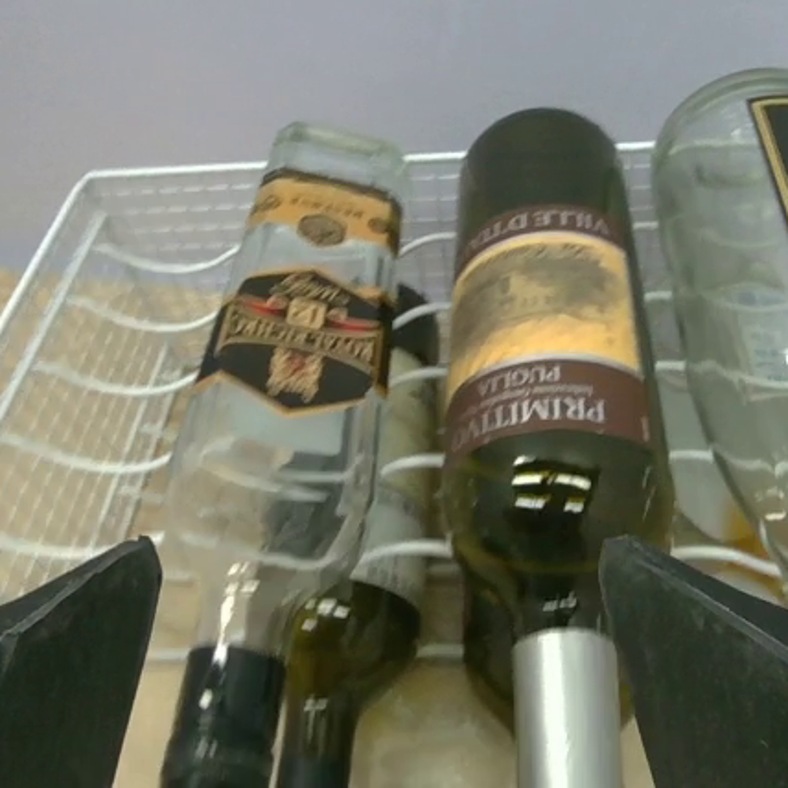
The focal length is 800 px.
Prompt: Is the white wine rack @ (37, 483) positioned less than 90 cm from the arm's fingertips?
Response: yes

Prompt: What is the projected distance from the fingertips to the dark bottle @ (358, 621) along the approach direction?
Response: 0.080 m

